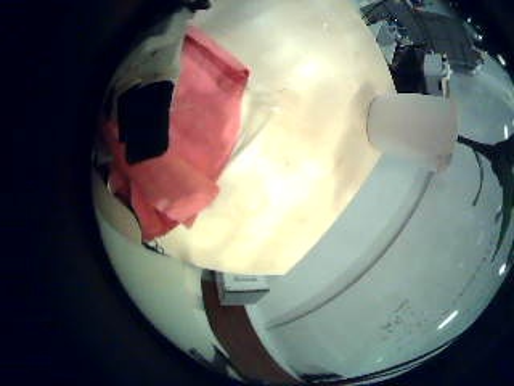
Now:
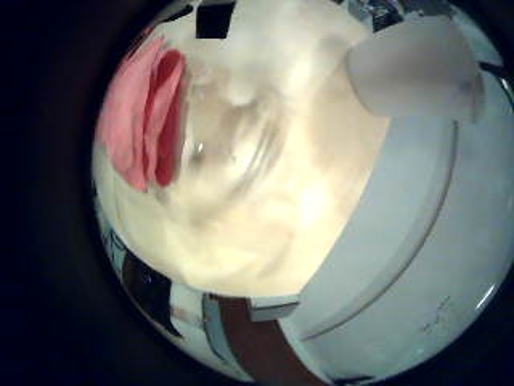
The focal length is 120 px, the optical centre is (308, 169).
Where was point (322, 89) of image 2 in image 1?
[349, 126]
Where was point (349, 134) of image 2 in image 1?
[354, 158]
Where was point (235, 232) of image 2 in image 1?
[265, 213]
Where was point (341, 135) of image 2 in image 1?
[350, 158]
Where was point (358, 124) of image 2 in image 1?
[362, 152]
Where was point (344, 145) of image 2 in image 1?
[350, 165]
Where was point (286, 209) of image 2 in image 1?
[305, 201]
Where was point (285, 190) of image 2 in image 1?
[309, 188]
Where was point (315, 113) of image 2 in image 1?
[340, 141]
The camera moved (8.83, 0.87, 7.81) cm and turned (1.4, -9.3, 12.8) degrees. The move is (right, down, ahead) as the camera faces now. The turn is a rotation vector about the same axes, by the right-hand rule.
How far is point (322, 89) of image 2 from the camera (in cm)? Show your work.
In image 1: (349, 126)
Lens distortion: too large to triangulate
Depth ≈ 16.5 cm
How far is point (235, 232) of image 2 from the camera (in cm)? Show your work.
In image 1: (265, 213)
Lens distortion: too large to triangulate
Depth ≈ 15.8 cm
